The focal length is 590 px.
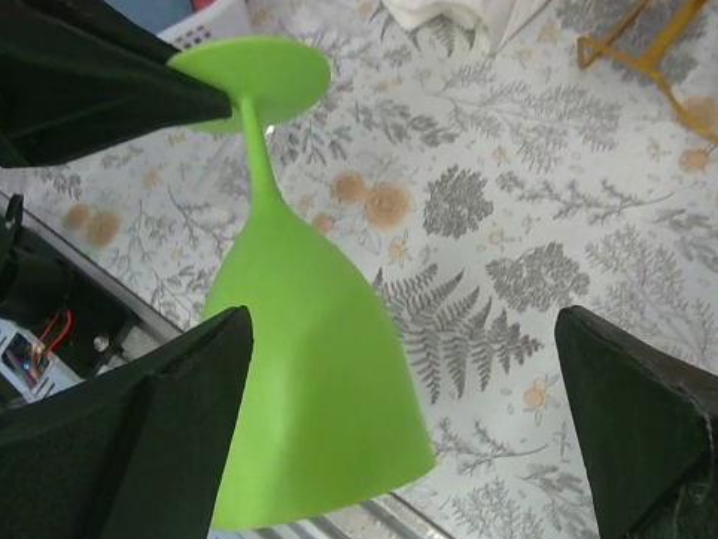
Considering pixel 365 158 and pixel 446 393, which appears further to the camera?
pixel 365 158

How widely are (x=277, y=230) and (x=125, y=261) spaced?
39.3 cm

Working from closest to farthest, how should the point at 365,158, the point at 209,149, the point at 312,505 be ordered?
the point at 312,505
the point at 365,158
the point at 209,149

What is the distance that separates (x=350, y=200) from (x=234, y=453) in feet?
1.095

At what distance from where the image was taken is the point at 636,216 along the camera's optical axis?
40.9cm

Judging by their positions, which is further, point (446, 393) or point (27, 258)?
point (27, 258)

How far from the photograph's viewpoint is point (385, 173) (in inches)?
19.45

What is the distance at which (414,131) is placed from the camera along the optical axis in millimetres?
496

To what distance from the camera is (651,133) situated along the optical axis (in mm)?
423

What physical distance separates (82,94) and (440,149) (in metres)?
0.321

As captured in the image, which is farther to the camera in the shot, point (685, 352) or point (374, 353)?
point (685, 352)

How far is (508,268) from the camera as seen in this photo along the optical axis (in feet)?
1.420

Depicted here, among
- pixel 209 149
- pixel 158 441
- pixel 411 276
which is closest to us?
pixel 158 441

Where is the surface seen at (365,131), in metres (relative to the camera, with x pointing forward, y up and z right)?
(0.514, 0.122, 0.006)

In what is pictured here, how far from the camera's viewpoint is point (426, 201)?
0.473 m

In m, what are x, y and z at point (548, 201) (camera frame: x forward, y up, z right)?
(0.436, 0.052, 0.146)

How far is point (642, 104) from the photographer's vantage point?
1.415 ft

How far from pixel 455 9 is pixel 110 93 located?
0.351m

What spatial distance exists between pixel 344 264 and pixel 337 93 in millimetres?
359

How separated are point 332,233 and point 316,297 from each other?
0.979 feet

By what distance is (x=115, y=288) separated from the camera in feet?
1.837

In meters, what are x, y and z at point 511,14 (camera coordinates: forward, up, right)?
(0.479, 0.218, 0.130)

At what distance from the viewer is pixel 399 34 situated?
53.3 cm
